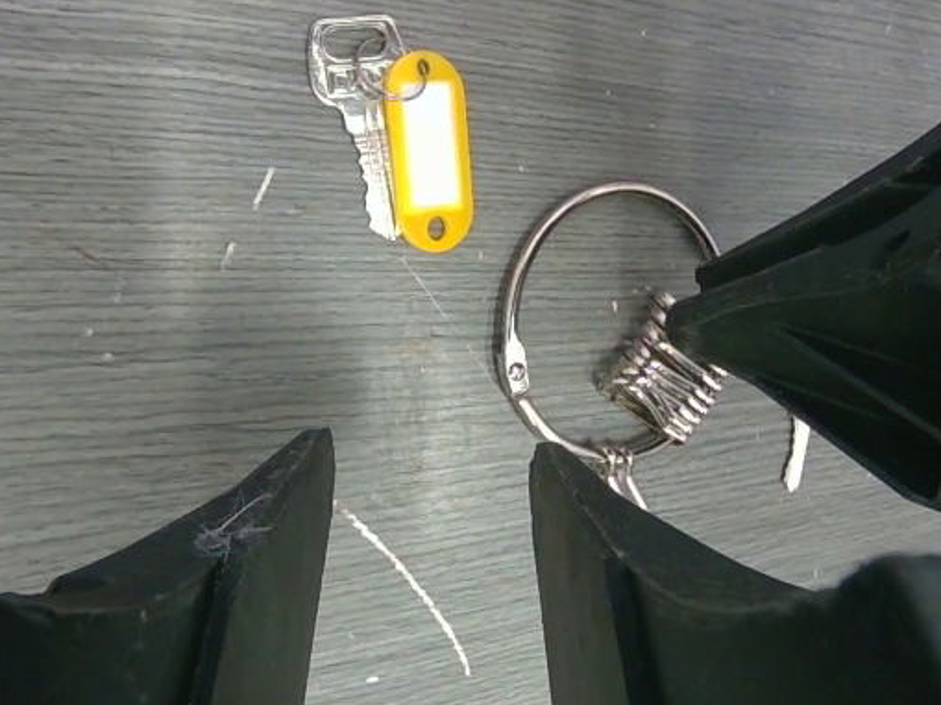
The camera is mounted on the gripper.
the yellow-tagged key @ (x=426, y=117) length (centimetres) ... 5
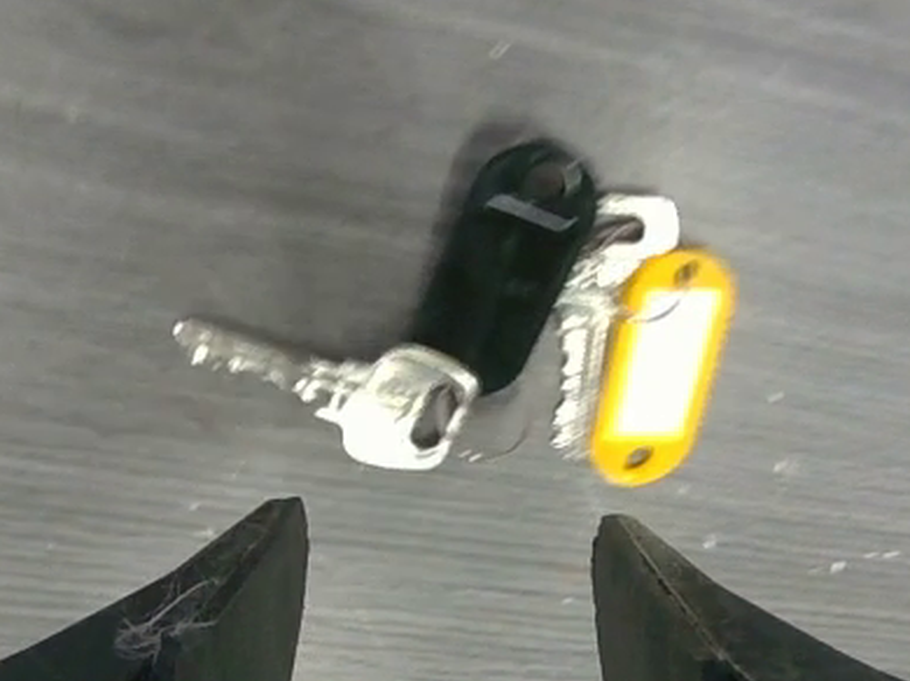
the black-tagged key @ (x=523, y=225) length (centimetres) ... 4
